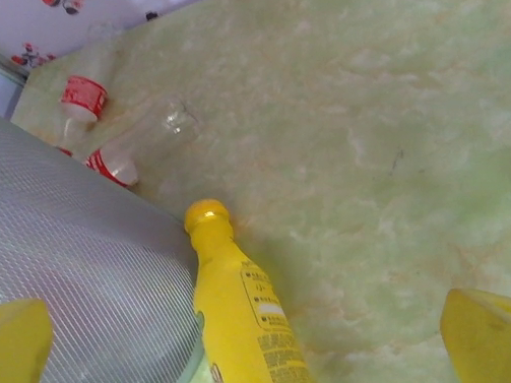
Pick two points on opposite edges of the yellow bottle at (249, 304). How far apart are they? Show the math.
Actual span ≈ 5.8 cm
Edge pixels: (204, 323), (275, 294)
Span in pixels = √((275 - 204)² + (323 - 294)²) = 77 px
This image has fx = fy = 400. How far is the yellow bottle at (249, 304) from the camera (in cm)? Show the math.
Depth = focal length × actual span / span in pixels = 400 × 5.8 / 77 = 30.1 cm
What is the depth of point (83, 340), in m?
0.265
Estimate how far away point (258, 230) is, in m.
0.382
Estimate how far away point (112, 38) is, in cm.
65.8
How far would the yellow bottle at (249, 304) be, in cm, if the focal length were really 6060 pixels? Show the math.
Depth = focal length × actual span / span in pixels = 6060 × 5.8 / 77 = 456.5 cm
